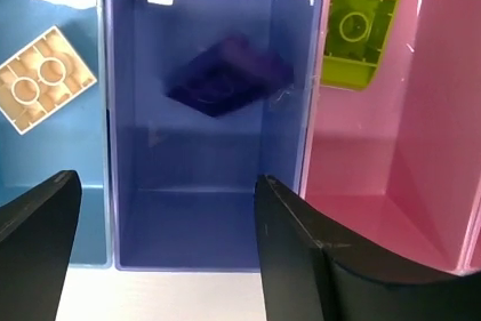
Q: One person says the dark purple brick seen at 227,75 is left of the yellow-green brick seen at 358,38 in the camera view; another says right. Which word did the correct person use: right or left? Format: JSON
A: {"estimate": "left"}
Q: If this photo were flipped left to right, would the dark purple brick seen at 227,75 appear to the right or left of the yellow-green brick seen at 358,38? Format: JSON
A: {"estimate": "right"}
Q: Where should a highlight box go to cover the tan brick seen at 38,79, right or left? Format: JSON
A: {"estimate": "left"}
